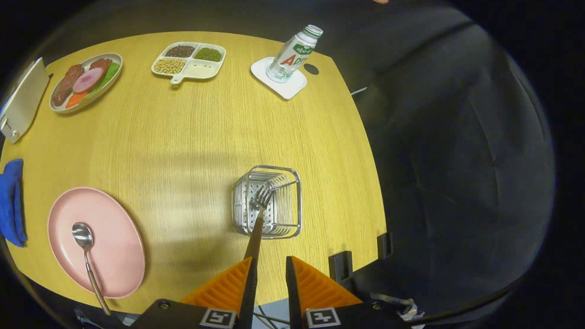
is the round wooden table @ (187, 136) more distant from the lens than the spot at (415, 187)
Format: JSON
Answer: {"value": false}
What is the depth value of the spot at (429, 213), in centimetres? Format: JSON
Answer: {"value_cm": 64.4}
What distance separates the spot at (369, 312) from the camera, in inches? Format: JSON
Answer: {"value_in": 2.2}
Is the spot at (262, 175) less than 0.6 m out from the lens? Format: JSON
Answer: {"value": true}
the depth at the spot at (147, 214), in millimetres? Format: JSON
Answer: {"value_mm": 232}
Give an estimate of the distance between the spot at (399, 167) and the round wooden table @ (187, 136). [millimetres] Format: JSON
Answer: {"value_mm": 777}
